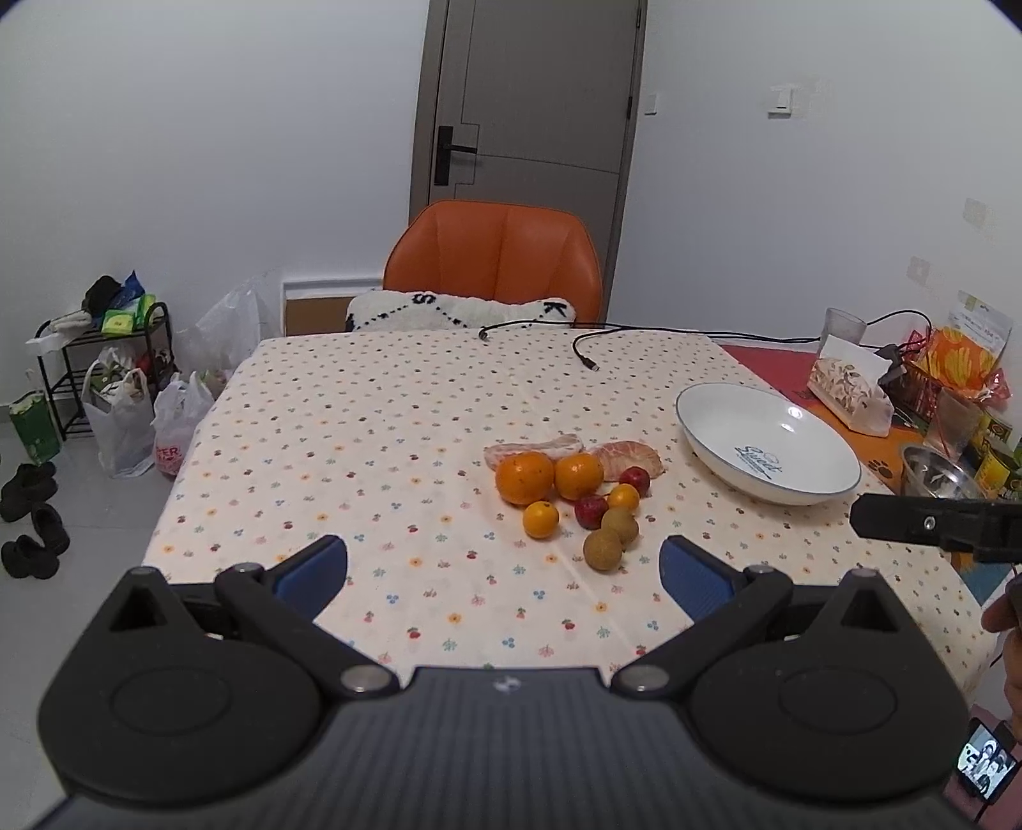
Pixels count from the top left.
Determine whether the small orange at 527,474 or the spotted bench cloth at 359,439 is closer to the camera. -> the small orange
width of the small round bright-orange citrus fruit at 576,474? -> about 3.7 centimeters
